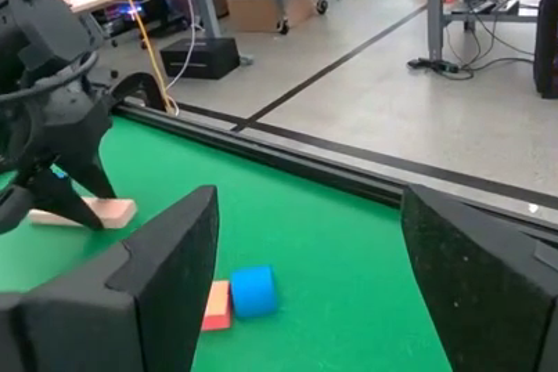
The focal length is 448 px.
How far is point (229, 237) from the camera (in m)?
0.396
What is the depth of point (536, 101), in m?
2.113
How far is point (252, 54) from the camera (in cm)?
352.4
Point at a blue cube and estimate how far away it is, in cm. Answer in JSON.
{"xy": [254, 288], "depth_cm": 31.6}
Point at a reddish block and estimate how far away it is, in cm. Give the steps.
Position in the image: (218, 306)
Edges: (215, 329), (219, 281)
Size in pixels = √((219 - 215)² + (329 - 281)²) = 48 px
Physical size ≈ 3.2 cm
Depth = focal length · physical size / size in pixels = 448 · 3.2 / 48 = 29.9 cm
